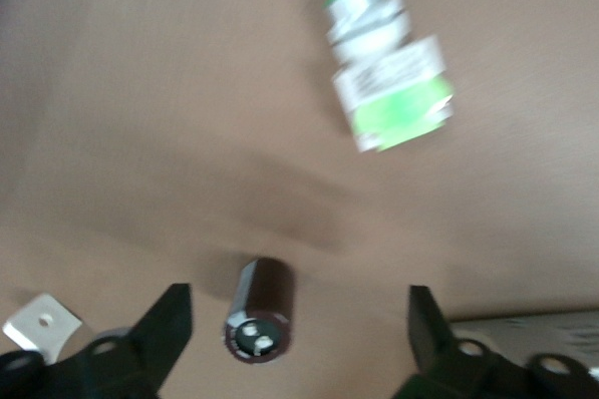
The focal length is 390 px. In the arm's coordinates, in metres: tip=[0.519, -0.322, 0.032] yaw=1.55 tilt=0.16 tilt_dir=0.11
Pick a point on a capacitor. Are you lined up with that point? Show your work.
Capacitor: pixel (257, 331)
Going straight down, the gripper lands at: (302, 265)
Gap right in the picture ~ -0.018 m
Gap up in the picture ~ -0.006 m
Picture right, in the arm's axes = (cos(yaw), sin(yaw)) = (cos(1.55), sin(1.55)) = (0.021, 1.000)
Picture up, in the arm's axes = (-sin(yaw), cos(yaw)) = (-1.000, 0.021)
Move = gap right * picture right + gap up * picture up = -0.018 * (0.021, 1.000) + (-0.006) * (-1.000, 0.021) = (0.006, -0.018) m
New position = tip + move = (0.519, -0.322) + (0.006, -0.018) = (0.525, -0.340) m
Length of the move = sqrt(0.006**2 + (-0.018)**2) = 0.019 m
Lined up (within 0.02 m)? 0.019 < 0.02, so yes
